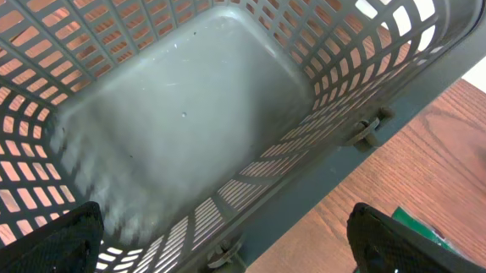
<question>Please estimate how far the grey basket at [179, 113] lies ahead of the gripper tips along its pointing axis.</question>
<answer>Something like 29.4 cm.</answer>
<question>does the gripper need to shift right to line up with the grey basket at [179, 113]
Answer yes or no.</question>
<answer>no</answer>
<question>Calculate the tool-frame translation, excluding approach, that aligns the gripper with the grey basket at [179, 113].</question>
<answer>It's 6.3 cm to the left and 9.4 cm down.</answer>
